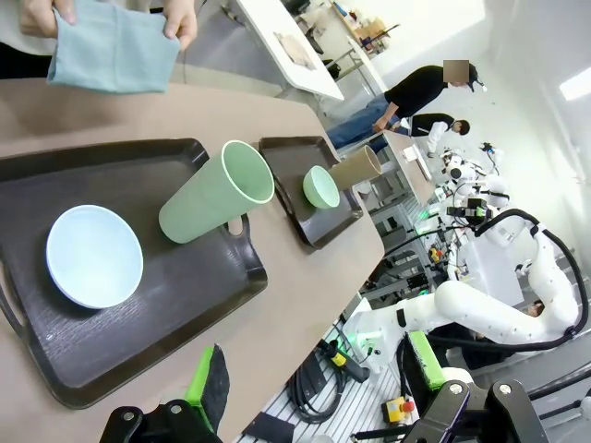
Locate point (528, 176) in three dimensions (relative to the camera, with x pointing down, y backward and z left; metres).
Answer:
(-0.643, -3.374, -2.942)

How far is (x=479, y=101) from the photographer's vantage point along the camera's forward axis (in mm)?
3351

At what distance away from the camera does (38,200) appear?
32.6 cm

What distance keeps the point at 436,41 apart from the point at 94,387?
4290 mm

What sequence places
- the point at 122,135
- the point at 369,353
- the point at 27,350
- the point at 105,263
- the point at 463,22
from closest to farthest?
the point at 27,350
the point at 105,263
the point at 122,135
the point at 369,353
the point at 463,22

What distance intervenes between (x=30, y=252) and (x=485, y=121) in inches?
168.06

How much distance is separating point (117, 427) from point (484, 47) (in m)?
4.420

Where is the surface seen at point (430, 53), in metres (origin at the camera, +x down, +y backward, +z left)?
(-2.086, -3.379, -1.673)

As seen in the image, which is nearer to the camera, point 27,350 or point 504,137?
point 27,350

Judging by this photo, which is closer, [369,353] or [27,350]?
[27,350]

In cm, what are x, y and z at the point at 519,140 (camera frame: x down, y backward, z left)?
(-106.6, -329.5, -277.0)

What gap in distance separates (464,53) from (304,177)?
3.624 metres

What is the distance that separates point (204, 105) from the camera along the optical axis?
0.739m

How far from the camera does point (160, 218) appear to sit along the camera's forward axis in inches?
19.34

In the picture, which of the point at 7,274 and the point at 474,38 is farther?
the point at 474,38

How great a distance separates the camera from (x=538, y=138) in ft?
10.371

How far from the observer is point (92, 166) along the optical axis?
41.9 cm

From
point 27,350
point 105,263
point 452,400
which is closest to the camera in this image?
point 452,400

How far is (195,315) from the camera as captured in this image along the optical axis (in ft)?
1.577

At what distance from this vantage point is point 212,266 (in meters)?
0.565

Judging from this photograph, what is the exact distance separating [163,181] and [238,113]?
1.335ft

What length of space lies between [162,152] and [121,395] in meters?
0.397

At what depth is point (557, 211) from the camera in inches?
129.27
